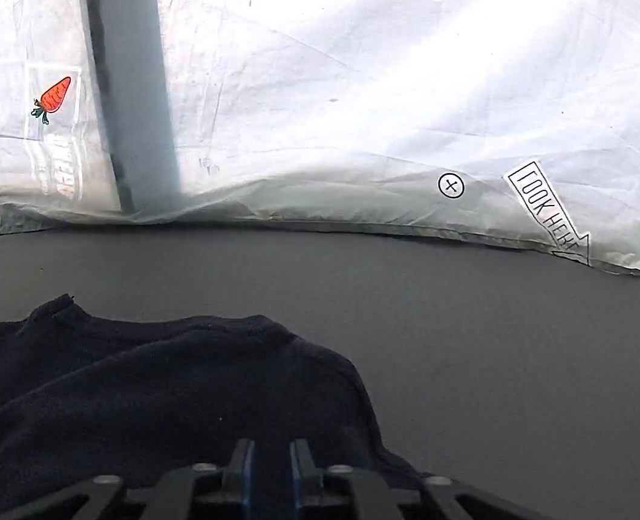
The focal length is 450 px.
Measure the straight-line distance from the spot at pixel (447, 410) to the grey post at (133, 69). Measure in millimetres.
421
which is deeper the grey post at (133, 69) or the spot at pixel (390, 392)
grey post at (133, 69)
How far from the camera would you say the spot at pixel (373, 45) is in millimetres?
386
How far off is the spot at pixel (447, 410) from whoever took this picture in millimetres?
302
